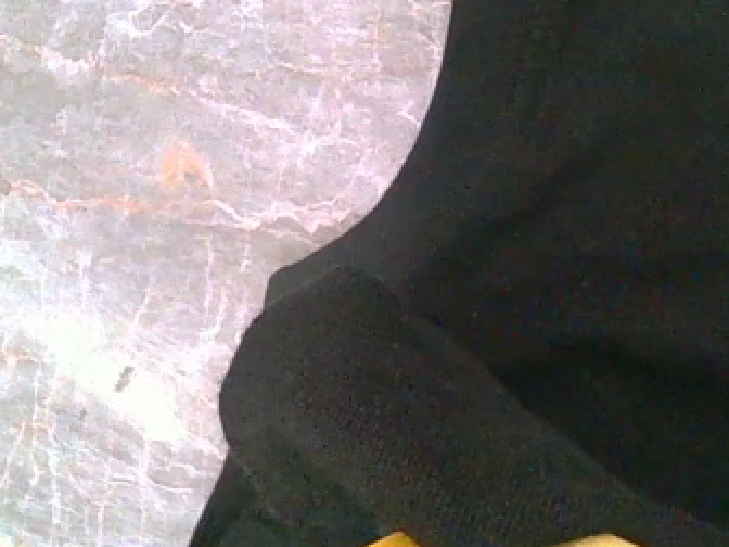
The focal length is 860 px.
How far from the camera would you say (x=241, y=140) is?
10.84 inches

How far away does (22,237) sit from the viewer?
12.16 inches

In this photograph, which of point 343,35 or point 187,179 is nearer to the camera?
point 343,35

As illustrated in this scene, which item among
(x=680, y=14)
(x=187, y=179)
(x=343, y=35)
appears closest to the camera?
(x=680, y=14)

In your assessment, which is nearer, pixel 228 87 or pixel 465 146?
pixel 465 146

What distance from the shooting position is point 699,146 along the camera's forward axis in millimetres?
221

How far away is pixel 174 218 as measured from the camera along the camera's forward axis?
11.26 inches

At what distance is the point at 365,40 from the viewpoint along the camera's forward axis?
25.8 centimetres

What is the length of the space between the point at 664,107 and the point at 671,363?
70mm

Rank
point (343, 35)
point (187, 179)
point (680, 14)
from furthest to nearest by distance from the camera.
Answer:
1. point (187, 179)
2. point (343, 35)
3. point (680, 14)

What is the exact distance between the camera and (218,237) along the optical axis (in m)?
0.280

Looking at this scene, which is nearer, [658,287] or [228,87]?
[658,287]

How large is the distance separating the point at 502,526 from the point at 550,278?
0.160m

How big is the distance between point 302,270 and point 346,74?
6.1 centimetres

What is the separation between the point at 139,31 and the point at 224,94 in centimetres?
3.9

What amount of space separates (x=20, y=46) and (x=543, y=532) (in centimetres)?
28.2

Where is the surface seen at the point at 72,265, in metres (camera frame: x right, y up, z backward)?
(-0.098, 0.003, -0.302)

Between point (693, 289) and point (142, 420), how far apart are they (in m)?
0.181

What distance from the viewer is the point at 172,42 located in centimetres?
28.4

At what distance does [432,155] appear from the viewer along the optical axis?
249 mm

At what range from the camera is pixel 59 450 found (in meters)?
0.306

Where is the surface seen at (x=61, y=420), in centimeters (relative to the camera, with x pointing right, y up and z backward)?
(-10.2, -4.9, -30.6)

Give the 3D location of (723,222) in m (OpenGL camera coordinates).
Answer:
(0.096, 0.014, -0.218)
